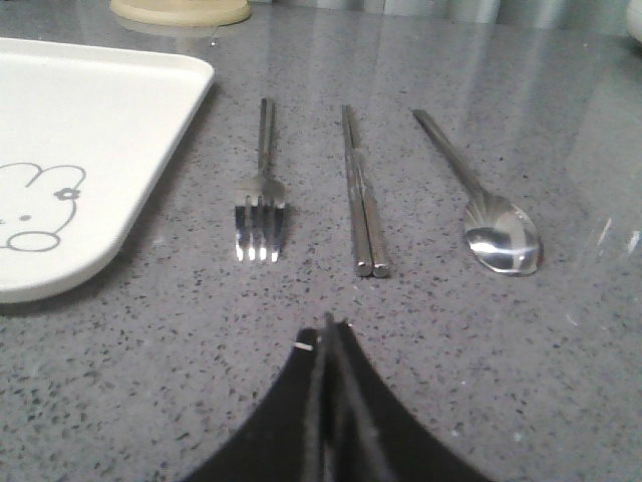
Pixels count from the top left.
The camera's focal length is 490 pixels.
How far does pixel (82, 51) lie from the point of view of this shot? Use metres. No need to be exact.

0.38 m

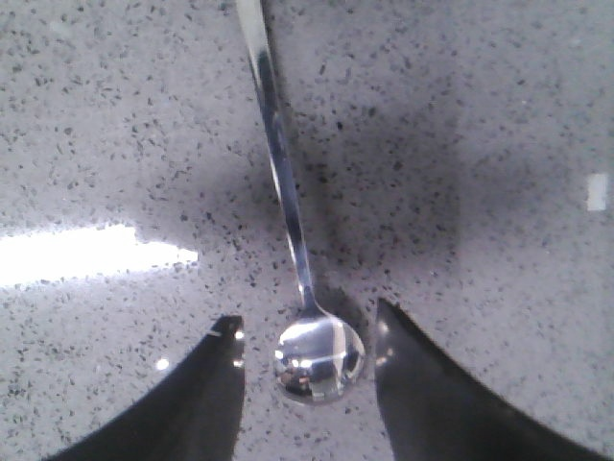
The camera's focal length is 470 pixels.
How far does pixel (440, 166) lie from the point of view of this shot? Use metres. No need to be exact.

0.18 m

